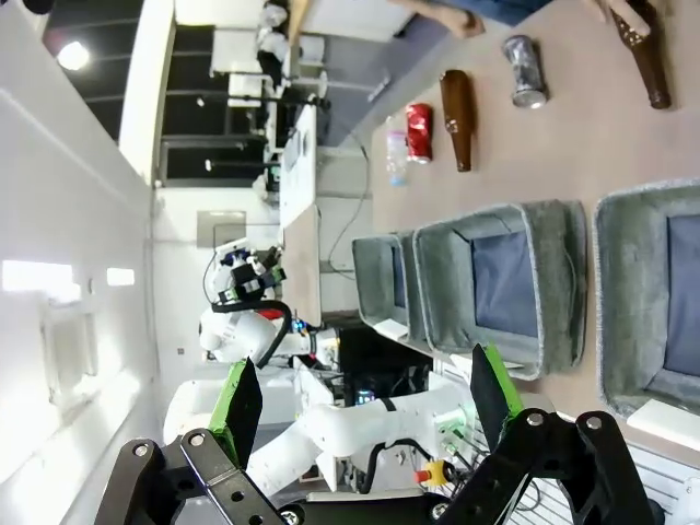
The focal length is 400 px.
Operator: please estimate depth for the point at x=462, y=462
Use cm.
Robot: 89.9 cm.
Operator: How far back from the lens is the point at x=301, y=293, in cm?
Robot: 220.8 cm.
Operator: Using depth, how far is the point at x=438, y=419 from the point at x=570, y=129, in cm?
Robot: 73.6 cm.
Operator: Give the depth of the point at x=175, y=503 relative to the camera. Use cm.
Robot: 9.2 cm.
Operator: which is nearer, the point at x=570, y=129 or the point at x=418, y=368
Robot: The point at x=570, y=129.
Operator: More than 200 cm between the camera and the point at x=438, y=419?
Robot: No.
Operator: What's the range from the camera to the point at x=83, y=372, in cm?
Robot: 263.3 cm.
